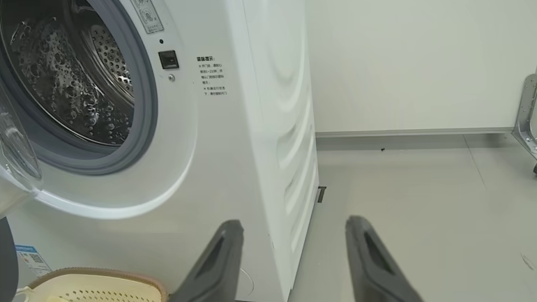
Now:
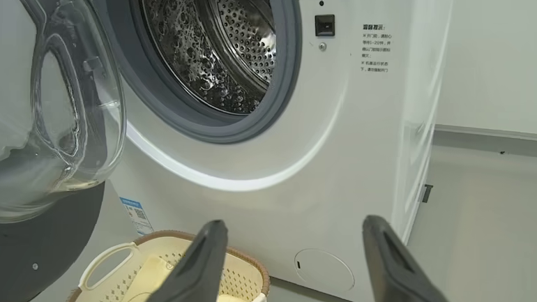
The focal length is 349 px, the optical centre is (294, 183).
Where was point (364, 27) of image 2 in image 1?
[198, 59]
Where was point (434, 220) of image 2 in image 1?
[328, 217]
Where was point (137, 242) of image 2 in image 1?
[31, 286]
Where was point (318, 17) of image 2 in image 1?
[161, 53]
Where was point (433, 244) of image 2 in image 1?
[328, 238]
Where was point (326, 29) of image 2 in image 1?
[171, 63]
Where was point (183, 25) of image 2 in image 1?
[59, 65]
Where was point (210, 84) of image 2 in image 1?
[95, 119]
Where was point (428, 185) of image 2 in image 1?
[322, 186]
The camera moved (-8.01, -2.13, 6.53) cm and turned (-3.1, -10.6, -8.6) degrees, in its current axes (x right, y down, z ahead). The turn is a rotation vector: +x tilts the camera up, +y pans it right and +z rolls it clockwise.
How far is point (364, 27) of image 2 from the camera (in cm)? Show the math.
Match in image 1: (198, 59)
Lens distortion: small
Without the rotation = (198, 59) rotated by (3.1, 10.6, 8.6) degrees = (284, 33)
Shift in x = 284 − 364 = -80 px
Pixels from centre = 284 − 294 = -10 px
Depth = (focal length × move right − pixels from centre × move ahead) ÷ shift = (349 × (-8.01) − (-10) × 6.53) ÷ (-80) = (-2795.49 − (-65.3)) ÷ (-80) = -2730.19 ÷ (-80) = 34.1 cm
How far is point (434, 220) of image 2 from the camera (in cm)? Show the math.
Match in image 1: (328, 217)
Lens distortion: small
Without the rotation = (328, 217) rotated by (3.1, 10.6, 8.6) degrees = (390, 209)
Shift in x = 390 − 434 = -44 px
Pixels from centre = 390 − 294 = 96 px
Depth = (focal length × move right − pixels from centre × move ahead) ÷ shift = (349 × (-8.01) − 96 × 6.53) ÷ (-44) = (-2795.49 − 626.88) ÷ (-44) = -3422.37 ÷ (-44) = 77.8 cm
